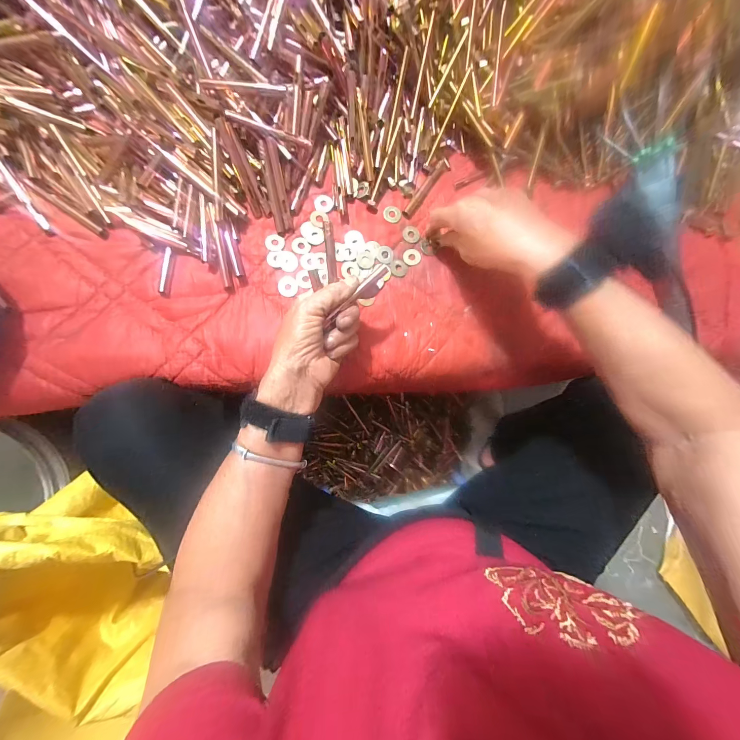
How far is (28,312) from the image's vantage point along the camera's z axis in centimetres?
32.4

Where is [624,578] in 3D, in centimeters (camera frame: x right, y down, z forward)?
(70.1, 57.3, 86.3)

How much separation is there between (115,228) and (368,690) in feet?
1.555

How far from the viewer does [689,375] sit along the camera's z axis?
0.760 ft

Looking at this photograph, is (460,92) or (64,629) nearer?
(460,92)

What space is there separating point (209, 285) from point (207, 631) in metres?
0.317

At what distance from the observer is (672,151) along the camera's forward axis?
1.174ft

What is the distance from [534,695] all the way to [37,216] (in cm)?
58.3

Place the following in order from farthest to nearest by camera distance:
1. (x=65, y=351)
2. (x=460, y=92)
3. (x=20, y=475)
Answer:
(x=20, y=475) > (x=460, y=92) > (x=65, y=351)

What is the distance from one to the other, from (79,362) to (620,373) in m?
0.507

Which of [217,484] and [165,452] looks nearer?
[217,484]

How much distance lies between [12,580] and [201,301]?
0.408 m

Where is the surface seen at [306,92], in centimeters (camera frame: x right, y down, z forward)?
(-6.9, -30.1, 34.0)

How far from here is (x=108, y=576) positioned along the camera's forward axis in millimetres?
490

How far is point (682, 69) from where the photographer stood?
0.372m

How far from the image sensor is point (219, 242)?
1.131 ft

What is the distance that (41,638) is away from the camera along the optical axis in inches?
15.62

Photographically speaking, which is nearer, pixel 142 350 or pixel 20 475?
pixel 142 350

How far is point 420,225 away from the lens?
0.398m

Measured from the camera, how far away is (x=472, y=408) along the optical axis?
0.793 metres

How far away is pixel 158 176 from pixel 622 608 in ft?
1.834

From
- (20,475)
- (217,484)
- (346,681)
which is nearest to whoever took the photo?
(346,681)

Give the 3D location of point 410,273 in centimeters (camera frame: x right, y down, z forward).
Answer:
(5.0, -11.8, 38.6)
